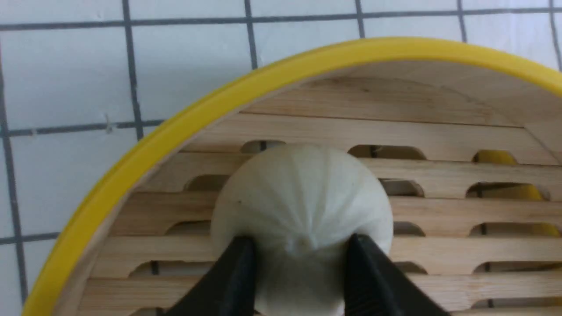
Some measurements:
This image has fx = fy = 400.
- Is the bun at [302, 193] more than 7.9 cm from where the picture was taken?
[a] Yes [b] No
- [a]
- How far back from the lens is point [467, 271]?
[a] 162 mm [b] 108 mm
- [a]
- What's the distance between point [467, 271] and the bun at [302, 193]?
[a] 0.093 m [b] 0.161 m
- [a]
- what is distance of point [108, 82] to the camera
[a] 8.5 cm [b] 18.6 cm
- [b]
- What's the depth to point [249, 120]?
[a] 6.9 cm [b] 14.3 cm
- [b]
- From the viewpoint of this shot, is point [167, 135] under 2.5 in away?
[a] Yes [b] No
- [b]
